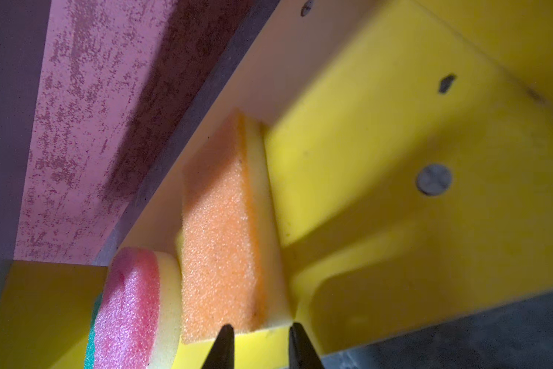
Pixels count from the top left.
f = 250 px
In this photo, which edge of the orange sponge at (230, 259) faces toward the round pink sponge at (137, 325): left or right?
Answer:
left
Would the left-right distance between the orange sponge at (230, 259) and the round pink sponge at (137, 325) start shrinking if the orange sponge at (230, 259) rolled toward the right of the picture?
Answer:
no
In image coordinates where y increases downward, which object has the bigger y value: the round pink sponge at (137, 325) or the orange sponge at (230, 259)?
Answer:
the round pink sponge
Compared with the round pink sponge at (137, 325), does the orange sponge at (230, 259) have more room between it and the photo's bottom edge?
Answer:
yes
